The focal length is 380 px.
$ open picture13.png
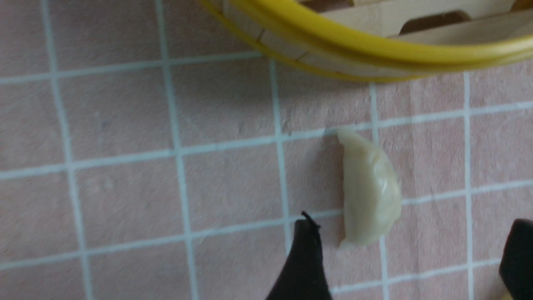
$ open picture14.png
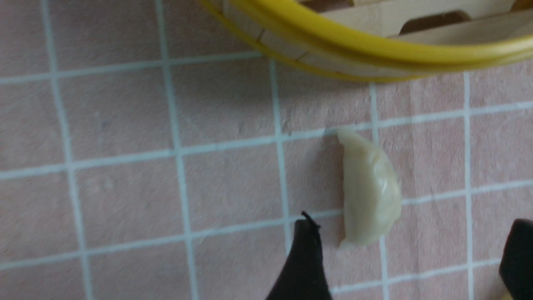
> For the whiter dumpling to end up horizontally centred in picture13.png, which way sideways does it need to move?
left
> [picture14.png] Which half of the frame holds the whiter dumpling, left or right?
right
